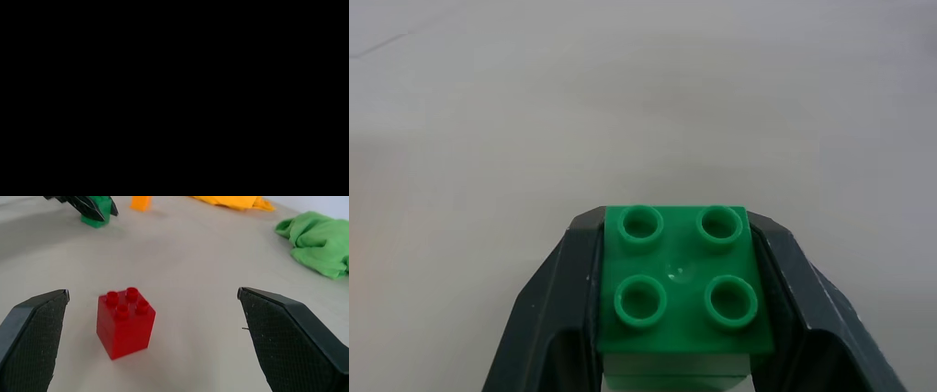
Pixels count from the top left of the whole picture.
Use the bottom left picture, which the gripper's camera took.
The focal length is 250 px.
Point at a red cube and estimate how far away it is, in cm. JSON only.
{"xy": [125, 321], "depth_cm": 16.9}
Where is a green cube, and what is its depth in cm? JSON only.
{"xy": [102, 206], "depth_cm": 36.8}
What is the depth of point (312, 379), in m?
0.06
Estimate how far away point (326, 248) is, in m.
0.36
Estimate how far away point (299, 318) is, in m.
0.07
